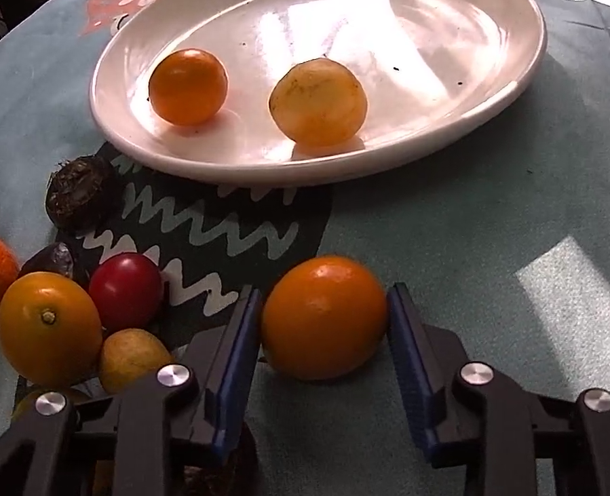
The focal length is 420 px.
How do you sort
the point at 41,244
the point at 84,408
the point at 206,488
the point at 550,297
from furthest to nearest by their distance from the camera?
the point at 41,244
the point at 550,297
the point at 206,488
the point at 84,408

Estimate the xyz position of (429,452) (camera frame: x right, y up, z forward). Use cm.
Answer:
(2.3, -4.0, 7.0)

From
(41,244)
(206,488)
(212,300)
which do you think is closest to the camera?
(206,488)

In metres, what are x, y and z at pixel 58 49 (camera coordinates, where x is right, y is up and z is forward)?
(-0.234, 0.175, 0.307)

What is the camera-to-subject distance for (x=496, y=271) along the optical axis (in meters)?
0.133

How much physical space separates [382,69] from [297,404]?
0.541 ft

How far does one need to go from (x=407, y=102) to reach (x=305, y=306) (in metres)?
0.120

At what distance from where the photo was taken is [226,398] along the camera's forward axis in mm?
81

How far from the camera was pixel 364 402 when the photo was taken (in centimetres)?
12.1

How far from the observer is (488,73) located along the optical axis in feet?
0.589

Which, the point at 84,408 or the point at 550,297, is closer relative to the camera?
the point at 84,408

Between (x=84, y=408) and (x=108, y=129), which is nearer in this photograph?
(x=84, y=408)

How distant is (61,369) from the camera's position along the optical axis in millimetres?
108

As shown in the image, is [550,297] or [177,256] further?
[177,256]

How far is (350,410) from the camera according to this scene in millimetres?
121

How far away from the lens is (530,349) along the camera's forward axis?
0.115 m

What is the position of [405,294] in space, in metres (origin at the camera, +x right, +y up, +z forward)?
(0.027, -0.013, 0.112)

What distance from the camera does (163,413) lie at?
0.071 m

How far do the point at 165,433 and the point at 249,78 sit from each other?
0.195m

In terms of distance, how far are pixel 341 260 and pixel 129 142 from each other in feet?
0.332

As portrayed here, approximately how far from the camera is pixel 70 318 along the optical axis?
0.108m

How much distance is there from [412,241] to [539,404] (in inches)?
3.30

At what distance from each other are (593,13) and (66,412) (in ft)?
1.127
